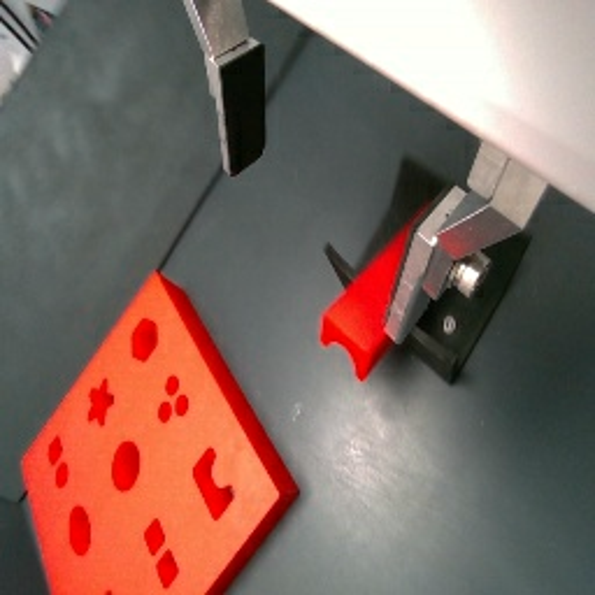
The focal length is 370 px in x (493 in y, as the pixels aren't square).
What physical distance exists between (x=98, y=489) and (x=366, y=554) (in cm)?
26.1

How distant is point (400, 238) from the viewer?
29.4 cm

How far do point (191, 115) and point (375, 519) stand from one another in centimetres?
38.6

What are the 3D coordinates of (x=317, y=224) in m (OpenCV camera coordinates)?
(0.029, -0.062, 0.397)

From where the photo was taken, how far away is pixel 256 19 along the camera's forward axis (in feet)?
1.446

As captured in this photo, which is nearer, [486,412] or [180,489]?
[486,412]

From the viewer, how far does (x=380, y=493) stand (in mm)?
311

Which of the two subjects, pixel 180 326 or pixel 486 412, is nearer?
pixel 486 412

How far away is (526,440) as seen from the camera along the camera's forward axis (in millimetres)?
282

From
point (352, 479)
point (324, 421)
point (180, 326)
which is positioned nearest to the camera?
point (352, 479)

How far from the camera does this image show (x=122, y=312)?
45.5 cm

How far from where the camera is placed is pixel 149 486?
0.338 metres

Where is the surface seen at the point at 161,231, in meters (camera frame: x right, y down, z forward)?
(-0.161, -0.064, 0.452)

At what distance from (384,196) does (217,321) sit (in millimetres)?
210

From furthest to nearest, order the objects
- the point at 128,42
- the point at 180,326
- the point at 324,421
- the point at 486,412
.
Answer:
1. the point at 128,42
2. the point at 180,326
3. the point at 324,421
4. the point at 486,412

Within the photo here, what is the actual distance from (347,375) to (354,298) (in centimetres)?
10.7

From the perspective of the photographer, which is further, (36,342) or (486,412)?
(36,342)

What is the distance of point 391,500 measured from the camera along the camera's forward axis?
0.307 meters

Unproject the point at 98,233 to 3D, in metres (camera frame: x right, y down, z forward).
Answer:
(-0.229, -0.060, 0.433)

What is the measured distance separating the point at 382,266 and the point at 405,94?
20.0 cm

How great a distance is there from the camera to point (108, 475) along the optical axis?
0.359m

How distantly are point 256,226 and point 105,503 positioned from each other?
266 millimetres

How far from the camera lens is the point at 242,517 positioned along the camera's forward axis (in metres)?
0.299
